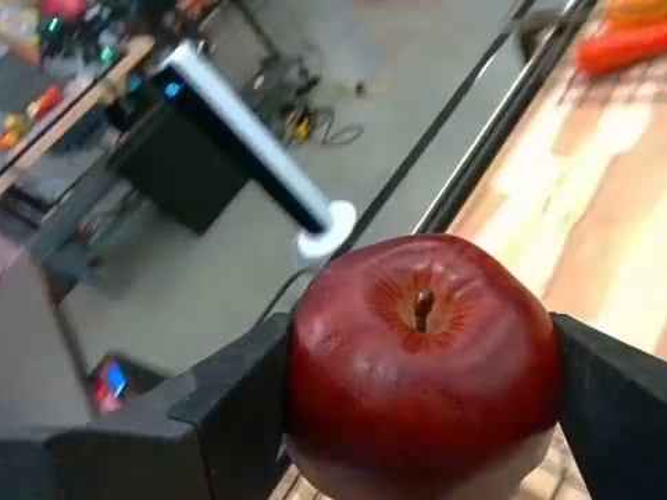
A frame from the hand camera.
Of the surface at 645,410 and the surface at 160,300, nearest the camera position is the surface at 645,410.
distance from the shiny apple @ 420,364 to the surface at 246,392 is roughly 31 millimeters
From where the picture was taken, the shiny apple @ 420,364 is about 82 millimeters away.
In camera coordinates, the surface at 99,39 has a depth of 2651 millimeters.
